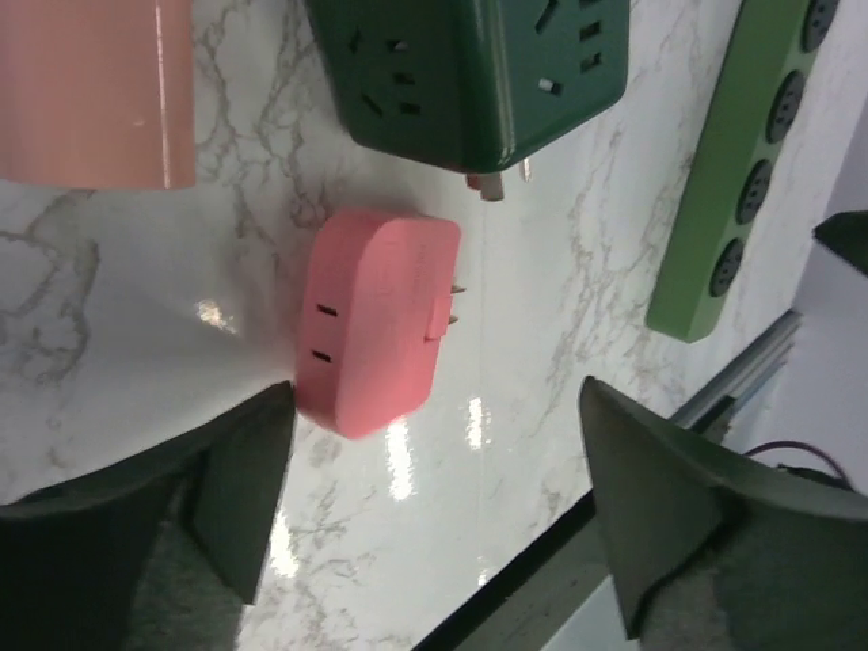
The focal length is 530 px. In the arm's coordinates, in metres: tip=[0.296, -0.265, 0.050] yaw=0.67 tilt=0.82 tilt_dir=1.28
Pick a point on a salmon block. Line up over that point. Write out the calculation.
Salmon block: at (88, 88)
Where the gripper would land: (401, 372)
Error right in the picture ≈ -0.066 m
Error up in the picture ≈ 0.080 m
Picture right, in the arm's axes = (cos(yaw), sin(yaw)) = (cos(0.67), sin(0.67)) = (0.784, 0.621)
Picture up, in the arm's axes = (-sin(yaw), cos(yaw)) = (-0.621, 0.784)
Move = error right · picture right + error up · picture up = -0.066 · (0.784, 0.621) + 0.080 · (-0.621, 0.784) = (-0.101, 0.022) m
Target = tip + move = (0.296, -0.265) + (-0.101, 0.022) = (0.195, -0.243) m
Length of the move = √((-0.101)² + 0.022²) = 0.103 m
Lined up to begin with (within 0.02 m)? 0.103 ≥ 0.02, so no
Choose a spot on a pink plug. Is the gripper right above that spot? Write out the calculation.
Pink plug: at (373, 319)
Where the gripper would land: (401, 372)
Error right in the picture ≈ -0.010 m
Error up in the picture ≈ 0.022 m
Picture right, in the arm's axes = (cos(yaw), sin(yaw)) = (cos(0.67), sin(0.67)) = (0.784, 0.621)
Picture up, in the arm's axes = (-sin(yaw), cos(yaw)) = (-0.621, 0.784)
Move = error right · picture right + error up · picture up = -0.010 · (0.784, 0.621) + 0.022 · (-0.621, 0.784) = (-0.022, 0.011) m
Target = tip + move = (0.296, -0.265) + (-0.022, 0.011) = (0.274, -0.254) m
Length of the move = √((-0.022)² + 0.011²) = 0.025 m
Lined up (within 0.02 m)? 0.025 ≥ 0.02, so no
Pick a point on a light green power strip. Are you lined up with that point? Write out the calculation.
Light green power strip: at (733, 178)
Where the gripper would land: (401, 372)
Error right in the picture ≈ 0.229 m
Error up in the picture ≈ 0.030 m
Picture right, in the arm's axes = (cos(yaw), sin(yaw)) = (cos(0.67), sin(0.67)) = (0.784, 0.621)
Picture up, in the arm's axes = (-sin(yaw), cos(yaw)) = (-0.621, 0.784)
Move = error right · picture right + error up · picture up = 0.229 · (0.784, 0.621) + 0.030 · (-0.621, 0.784) = (0.161, 0.166) m
Target = tip + move = (0.296, -0.265) + (0.161, 0.166) = (0.457, -0.099) m
Length of the move = √(0.161² + 0.166²) = 0.231 m
Lined up (within 0.02 m)? 0.231 ≥ 0.02, so no
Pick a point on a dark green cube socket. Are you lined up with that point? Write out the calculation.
Dark green cube socket: at (468, 75)
Where the gripper would land: (401, 372)
Error right in the picture ≈ -0.005 m (measured in the arm's xy plane; from this camera angle, the point appears right of the landing spot)
Error up in the picture ≈ 0.081 m
Picture right, in the arm's axes = (cos(yaw), sin(yaw)) = (cos(0.67), sin(0.67)) = (0.784, 0.621)
Picture up, in the arm's axes = (-sin(yaw), cos(yaw)) = (-0.621, 0.784)
Move = error right · picture right + error up · picture up = -0.005 · (0.784, 0.621) + 0.081 · (-0.621, 0.784) = (-0.054, 0.060) m
Target = tip + move = (0.296, -0.265) + (-0.054, 0.060) = (0.242, -0.205) m
Length of the move = √((-0.054)² + 0.060²) = 0.081 m
Lined up (within 0.02 m)? 0.081 ≥ 0.02, so no
